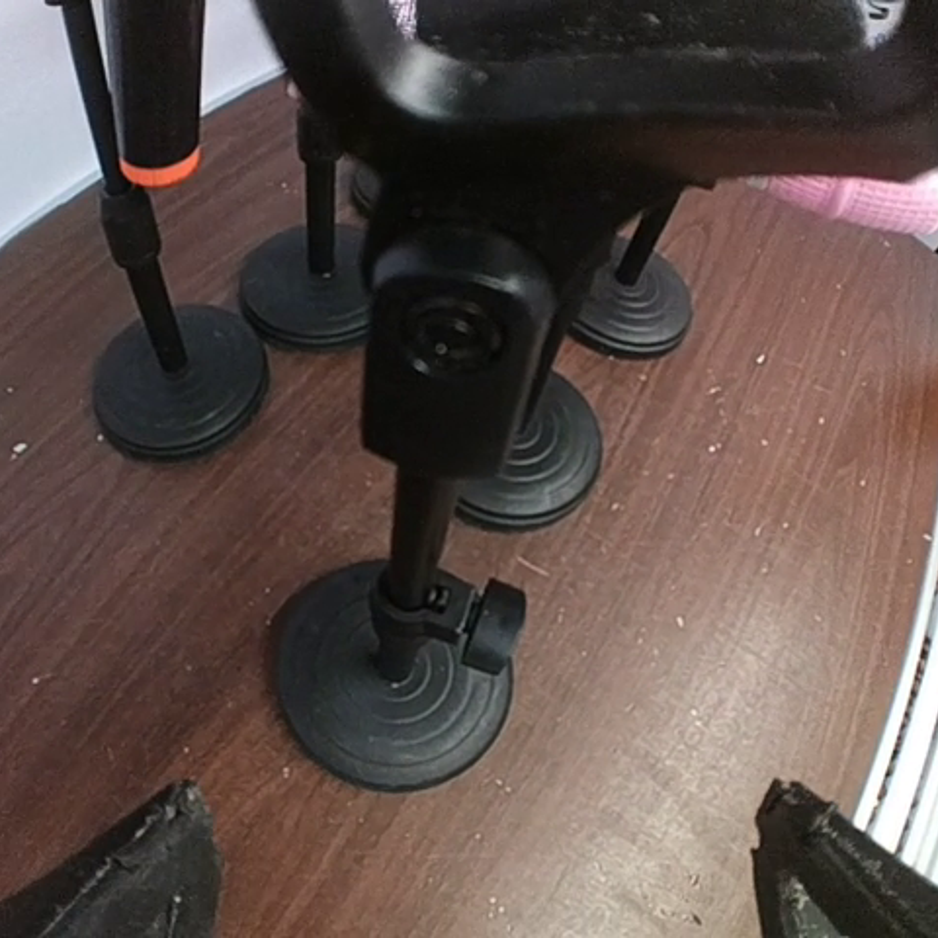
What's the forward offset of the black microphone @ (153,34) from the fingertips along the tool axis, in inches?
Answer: 5.4in
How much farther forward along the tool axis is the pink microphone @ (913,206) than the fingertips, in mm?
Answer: 135mm
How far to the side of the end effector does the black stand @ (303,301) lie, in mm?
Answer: left: 114mm
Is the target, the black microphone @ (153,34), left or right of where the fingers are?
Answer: left
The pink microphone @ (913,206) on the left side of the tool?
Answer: no
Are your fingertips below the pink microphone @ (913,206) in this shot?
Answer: yes
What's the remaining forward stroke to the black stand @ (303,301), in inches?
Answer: 13.3in
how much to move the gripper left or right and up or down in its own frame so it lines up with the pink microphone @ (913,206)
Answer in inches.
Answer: right: 5.6in and up: 4.0in
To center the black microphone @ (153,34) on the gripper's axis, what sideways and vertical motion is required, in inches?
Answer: left: 4.2in and up: 6.0in
